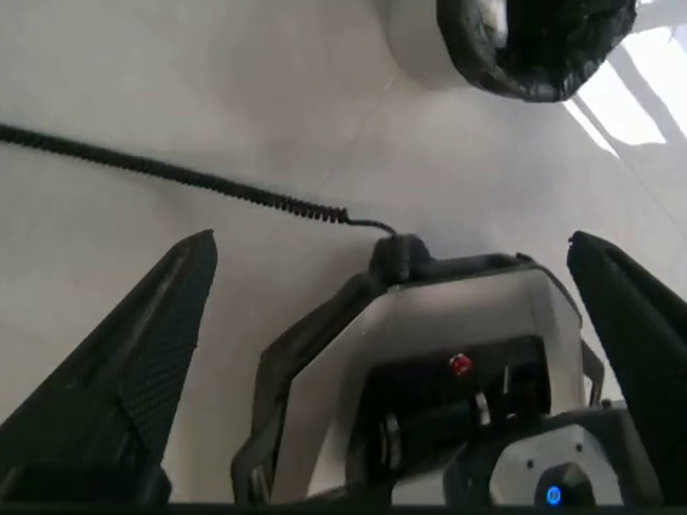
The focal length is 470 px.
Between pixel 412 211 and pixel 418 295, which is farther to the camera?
pixel 412 211

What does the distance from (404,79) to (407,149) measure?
118 mm

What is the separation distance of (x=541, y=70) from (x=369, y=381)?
486mm

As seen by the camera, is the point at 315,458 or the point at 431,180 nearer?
the point at 315,458

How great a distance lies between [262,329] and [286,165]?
296mm

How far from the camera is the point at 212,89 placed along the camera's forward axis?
28.84 inches

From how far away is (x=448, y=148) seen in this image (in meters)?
0.84

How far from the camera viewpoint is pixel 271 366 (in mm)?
715

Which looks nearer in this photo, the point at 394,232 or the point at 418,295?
the point at 418,295

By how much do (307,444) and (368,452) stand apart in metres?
0.09

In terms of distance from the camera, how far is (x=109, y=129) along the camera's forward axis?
71.4cm

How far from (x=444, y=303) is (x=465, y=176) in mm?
323

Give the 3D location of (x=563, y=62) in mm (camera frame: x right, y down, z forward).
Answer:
(306, -272, 637)

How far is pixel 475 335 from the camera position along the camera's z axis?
0.66 meters

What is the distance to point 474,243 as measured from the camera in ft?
2.96

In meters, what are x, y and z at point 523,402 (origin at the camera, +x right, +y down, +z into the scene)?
(0.276, 0.223, 0.705)

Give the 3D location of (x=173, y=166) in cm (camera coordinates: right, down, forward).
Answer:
(-26.7, -14.3, 74.4)

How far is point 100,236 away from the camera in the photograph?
2.442 feet

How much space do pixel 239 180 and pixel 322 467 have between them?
1.502 ft

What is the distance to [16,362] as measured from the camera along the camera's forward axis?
75.6 cm

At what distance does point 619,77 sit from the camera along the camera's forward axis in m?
0.88
